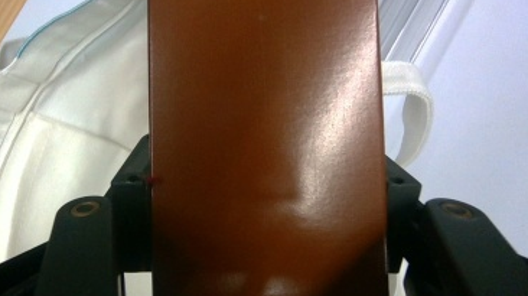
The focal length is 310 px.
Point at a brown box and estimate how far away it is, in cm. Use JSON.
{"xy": [263, 136], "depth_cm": 7.5}
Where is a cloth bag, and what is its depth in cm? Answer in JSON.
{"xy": [38, 149], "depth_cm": 22.5}
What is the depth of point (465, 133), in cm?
25.2
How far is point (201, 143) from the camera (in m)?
0.075
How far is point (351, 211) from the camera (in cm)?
7.3
